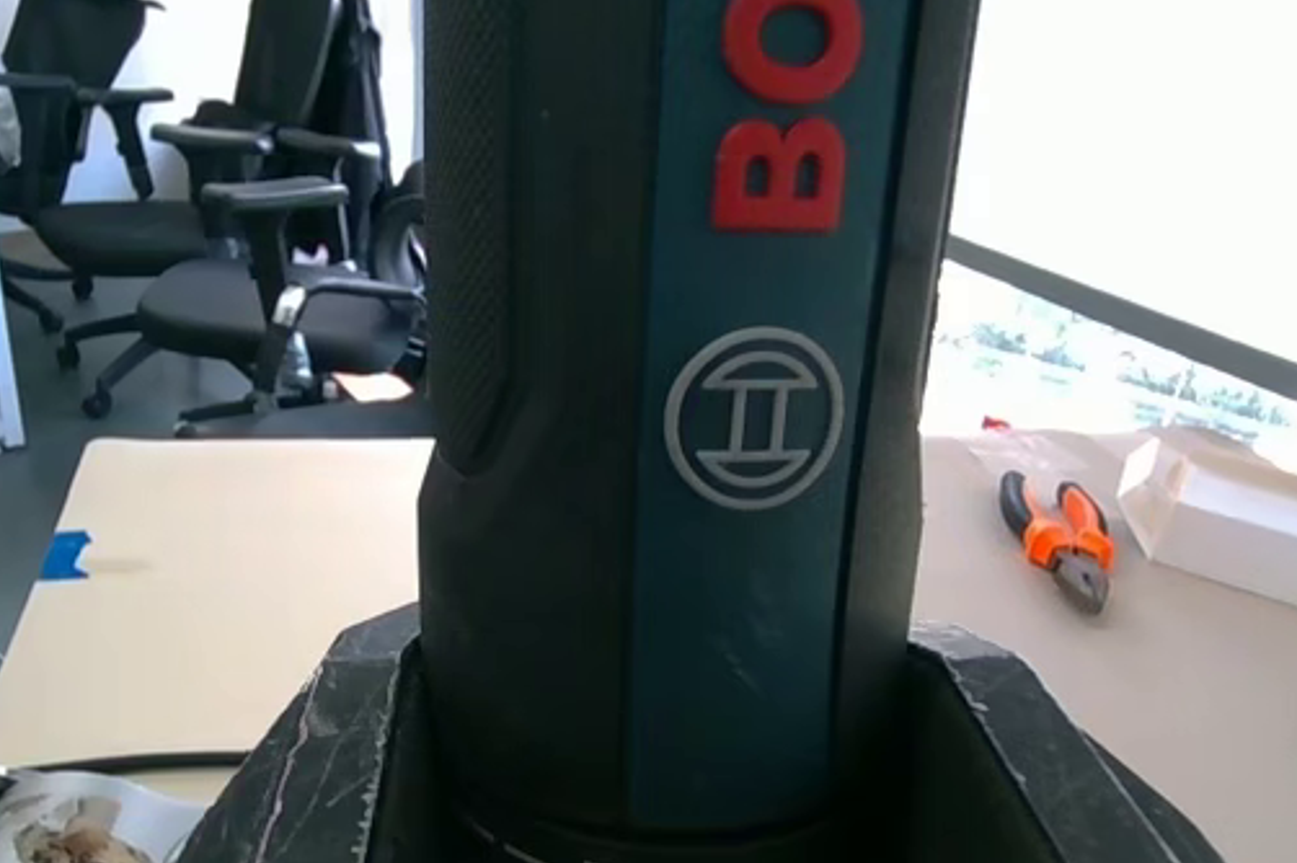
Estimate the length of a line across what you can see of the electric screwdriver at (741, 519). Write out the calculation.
Actual size ≈ 3.5 cm
Edge pixels: (422, 517), (918, 521)
Size in pixels = √((918 − 422)² + (521 − 517)²) = 496 px
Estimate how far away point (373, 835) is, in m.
0.06
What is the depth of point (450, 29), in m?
0.06
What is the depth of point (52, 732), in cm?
37.3
